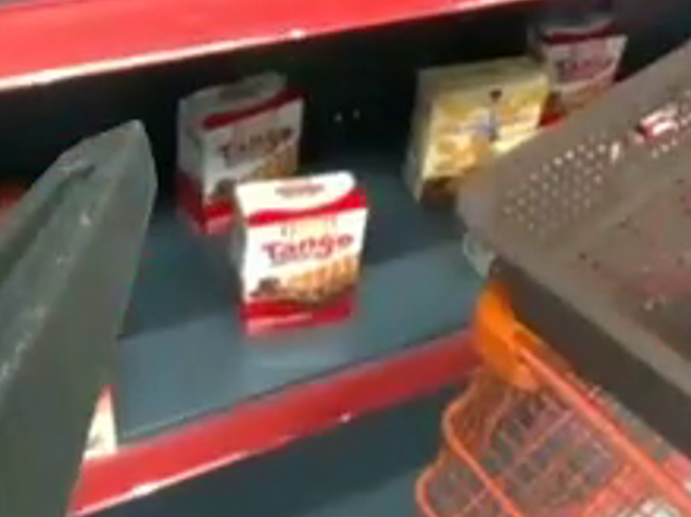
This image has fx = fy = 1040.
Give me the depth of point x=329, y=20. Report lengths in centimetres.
57.7

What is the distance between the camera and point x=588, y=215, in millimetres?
610

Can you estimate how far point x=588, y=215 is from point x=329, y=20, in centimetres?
18.9

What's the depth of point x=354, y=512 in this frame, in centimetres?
120.7

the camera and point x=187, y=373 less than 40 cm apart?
no

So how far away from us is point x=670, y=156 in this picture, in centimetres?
65.2

